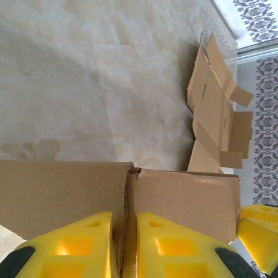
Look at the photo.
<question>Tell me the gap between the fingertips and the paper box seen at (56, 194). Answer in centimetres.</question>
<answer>4.8</answer>
